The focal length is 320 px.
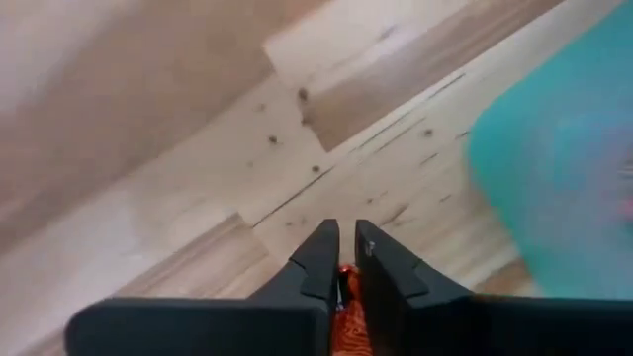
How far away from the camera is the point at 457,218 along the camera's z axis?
0.14 meters

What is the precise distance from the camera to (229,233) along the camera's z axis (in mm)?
121

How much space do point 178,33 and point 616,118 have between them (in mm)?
179

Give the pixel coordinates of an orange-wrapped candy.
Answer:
(343, 295)

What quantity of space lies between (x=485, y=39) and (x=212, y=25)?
0.325 ft

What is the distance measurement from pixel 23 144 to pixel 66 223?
0.094ft

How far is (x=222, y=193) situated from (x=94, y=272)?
0.05 meters

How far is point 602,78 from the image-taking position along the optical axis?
13.2 centimetres

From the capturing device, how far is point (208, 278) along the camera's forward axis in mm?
123

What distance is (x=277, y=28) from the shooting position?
107mm

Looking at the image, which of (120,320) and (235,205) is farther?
(235,205)

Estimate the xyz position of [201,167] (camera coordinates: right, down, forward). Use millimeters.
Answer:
(-41, -5, 113)

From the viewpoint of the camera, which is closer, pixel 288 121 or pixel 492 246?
pixel 288 121

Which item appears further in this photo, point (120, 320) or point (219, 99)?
point (219, 99)

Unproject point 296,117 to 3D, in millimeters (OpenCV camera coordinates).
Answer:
(-8, -23, 115)

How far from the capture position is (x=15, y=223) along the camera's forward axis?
106 millimetres

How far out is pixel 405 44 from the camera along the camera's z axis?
0.379ft

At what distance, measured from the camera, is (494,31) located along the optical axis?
0.12m
